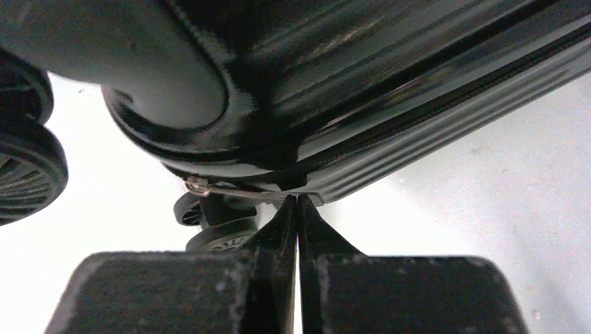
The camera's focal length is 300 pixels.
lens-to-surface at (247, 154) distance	88 mm
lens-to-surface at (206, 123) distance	78 mm
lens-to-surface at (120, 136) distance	307 mm
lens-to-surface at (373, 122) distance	90 mm
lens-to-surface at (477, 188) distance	207 mm
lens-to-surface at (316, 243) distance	87 mm
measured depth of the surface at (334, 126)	86 mm
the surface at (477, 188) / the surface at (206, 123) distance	199 mm
